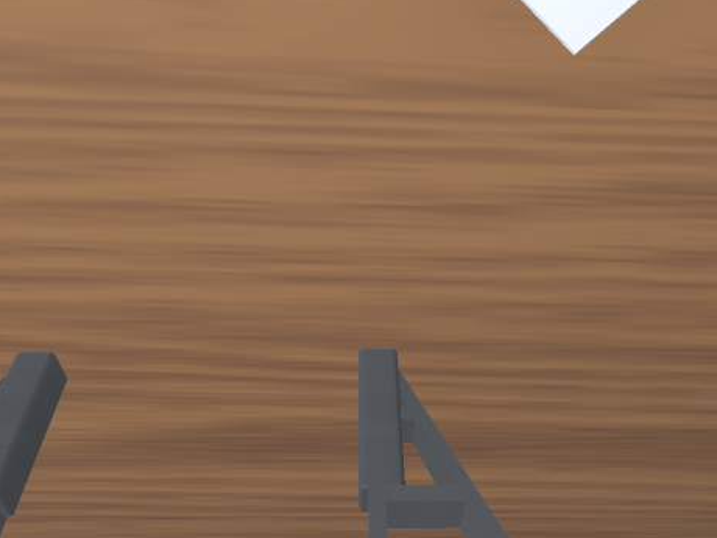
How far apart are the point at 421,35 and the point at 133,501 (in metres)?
0.324

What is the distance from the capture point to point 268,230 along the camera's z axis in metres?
0.242

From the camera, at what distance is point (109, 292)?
0.264 m

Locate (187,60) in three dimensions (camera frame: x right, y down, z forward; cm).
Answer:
(-4.9, -6.0, 19.5)

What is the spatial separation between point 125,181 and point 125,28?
5.4 centimetres

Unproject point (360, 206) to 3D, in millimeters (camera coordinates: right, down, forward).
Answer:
(1, -22, 235)

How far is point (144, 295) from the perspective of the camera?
26.5 cm

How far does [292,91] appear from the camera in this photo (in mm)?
203

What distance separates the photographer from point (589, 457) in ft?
1.208

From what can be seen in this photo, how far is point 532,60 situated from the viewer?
0.197 m

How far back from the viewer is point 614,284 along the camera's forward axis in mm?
267

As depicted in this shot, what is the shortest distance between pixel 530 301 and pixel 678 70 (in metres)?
0.106

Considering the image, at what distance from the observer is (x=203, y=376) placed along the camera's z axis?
1.001ft

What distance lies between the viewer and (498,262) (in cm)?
25.6

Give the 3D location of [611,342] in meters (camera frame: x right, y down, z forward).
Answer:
(0.113, 0.033, 0.294)
